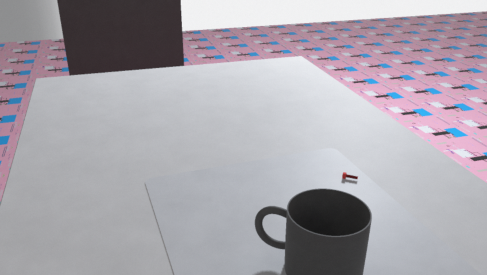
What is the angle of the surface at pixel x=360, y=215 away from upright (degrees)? 0 deg.
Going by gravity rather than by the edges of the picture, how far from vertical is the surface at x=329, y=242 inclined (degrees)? 0 deg.
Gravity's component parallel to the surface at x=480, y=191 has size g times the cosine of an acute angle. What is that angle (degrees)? 90 deg.
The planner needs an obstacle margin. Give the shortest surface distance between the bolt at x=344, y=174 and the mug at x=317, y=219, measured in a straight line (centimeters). 17.6 cm.
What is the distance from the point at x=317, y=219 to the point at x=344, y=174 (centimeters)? 18.6 cm.
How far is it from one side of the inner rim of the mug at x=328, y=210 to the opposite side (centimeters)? 9.5 cm.
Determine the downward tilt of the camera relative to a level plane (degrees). 26 deg.
